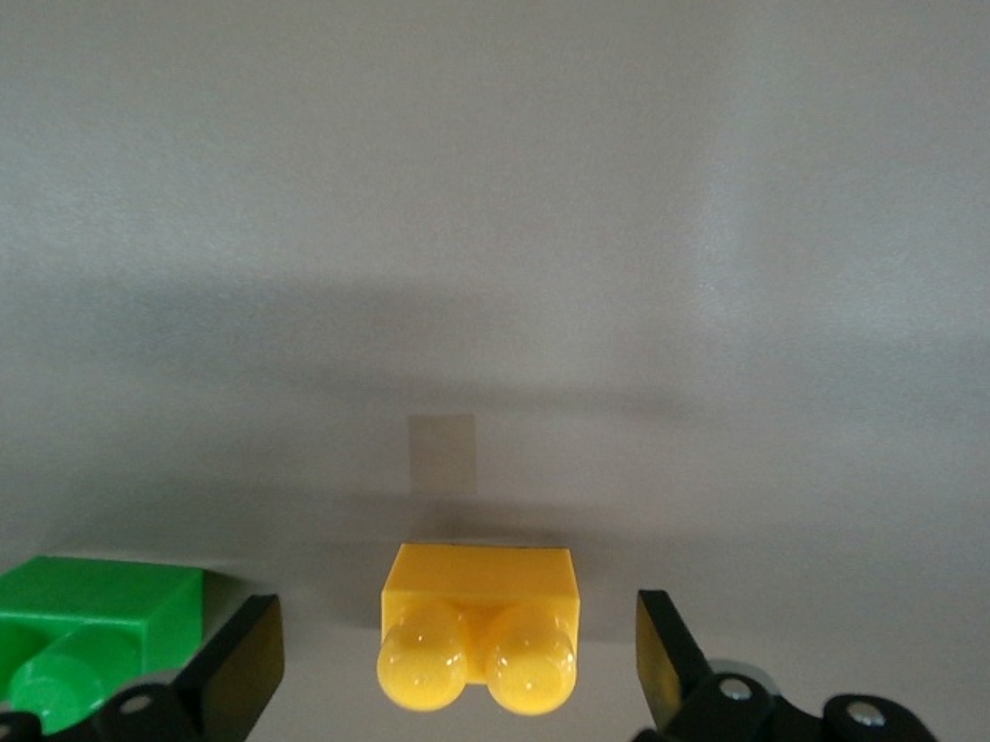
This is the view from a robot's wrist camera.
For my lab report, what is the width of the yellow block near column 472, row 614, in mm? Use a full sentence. In reality, the yellow block near column 472, row 614 is 61 mm wide.
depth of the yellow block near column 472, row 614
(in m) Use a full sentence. The yellow block near column 472, row 614 appears at a camera distance of 0.192 m.
